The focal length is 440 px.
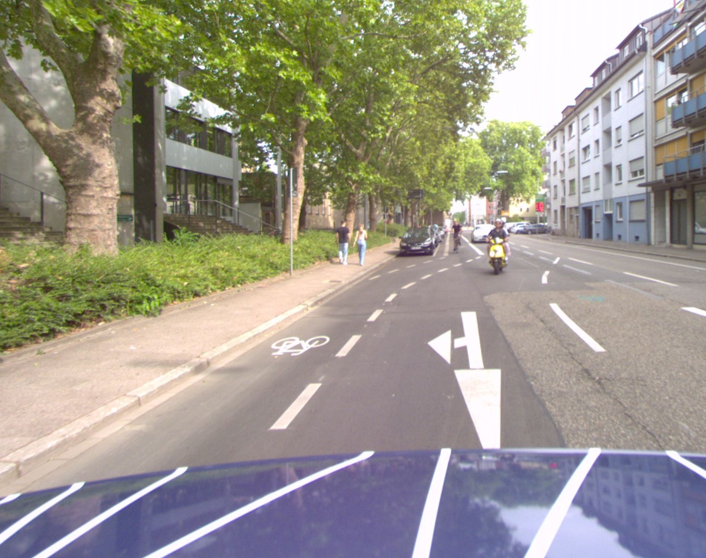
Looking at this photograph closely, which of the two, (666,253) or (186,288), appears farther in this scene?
(666,253)

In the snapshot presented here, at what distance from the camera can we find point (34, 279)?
6.21 metres

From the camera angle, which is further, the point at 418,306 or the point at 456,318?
the point at 418,306

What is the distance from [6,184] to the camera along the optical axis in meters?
16.2

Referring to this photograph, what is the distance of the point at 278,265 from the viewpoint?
13451 mm

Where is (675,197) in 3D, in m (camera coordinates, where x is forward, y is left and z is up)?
(20.85, -17.82, 4.35)

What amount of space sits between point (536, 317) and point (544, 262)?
10553mm

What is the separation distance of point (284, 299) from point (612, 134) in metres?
32.4

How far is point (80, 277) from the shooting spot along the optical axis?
6748 millimetres

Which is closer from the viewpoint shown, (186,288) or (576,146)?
(186,288)

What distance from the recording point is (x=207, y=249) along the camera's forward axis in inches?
515

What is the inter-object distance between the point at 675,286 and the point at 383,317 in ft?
24.5

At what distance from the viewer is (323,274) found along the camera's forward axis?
15.1m

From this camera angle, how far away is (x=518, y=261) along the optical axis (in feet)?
57.6

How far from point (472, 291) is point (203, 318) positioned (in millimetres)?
5754

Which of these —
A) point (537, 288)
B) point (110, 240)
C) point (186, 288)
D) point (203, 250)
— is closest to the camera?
point (110, 240)

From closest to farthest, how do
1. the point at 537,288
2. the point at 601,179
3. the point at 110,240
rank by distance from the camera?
the point at 110,240, the point at 537,288, the point at 601,179

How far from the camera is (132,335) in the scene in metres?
7.43

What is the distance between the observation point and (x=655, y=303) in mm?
7787

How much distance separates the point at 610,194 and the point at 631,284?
2487cm

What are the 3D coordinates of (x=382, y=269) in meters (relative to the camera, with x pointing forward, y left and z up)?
(18.03, -1.36, 0.42)

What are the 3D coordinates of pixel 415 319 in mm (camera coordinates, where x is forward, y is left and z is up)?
(8047, -1197, -722)

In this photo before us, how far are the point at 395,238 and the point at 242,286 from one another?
30172 mm
